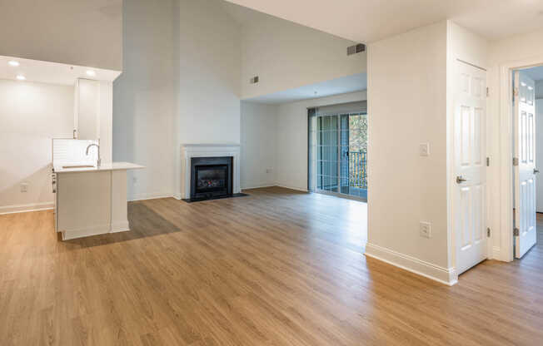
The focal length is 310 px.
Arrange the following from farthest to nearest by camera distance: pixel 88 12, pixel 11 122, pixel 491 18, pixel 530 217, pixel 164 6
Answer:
1. pixel 164 6
2. pixel 11 122
3. pixel 88 12
4. pixel 530 217
5. pixel 491 18

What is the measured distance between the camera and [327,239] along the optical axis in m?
3.93

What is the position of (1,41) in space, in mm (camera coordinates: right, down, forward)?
(-3402, -1662, 3842)

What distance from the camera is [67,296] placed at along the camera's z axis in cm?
245

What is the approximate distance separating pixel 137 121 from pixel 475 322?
6458 mm

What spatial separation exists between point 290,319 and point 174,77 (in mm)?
6098

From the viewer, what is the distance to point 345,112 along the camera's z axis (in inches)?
268

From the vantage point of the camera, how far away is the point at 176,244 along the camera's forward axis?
3777mm

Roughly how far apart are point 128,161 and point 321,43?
4505 mm

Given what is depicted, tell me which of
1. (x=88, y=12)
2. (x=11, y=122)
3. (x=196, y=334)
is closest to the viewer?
(x=196, y=334)

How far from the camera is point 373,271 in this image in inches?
115

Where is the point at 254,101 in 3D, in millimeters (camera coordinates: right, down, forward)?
(-450, -1877, 8047)

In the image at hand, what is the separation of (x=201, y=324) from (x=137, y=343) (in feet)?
1.32

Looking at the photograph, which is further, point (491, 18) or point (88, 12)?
point (88, 12)

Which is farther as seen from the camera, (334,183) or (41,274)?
(334,183)

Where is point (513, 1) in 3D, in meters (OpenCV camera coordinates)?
(1.82, -1.29, 2.29)

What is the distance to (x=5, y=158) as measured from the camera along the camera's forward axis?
17.3 ft

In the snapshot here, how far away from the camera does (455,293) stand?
2.50m

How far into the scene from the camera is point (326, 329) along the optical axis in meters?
2.01

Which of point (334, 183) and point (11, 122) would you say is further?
point (334, 183)

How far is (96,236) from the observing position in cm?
405

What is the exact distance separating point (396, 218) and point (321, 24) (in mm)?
1982

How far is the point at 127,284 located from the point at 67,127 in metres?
4.37
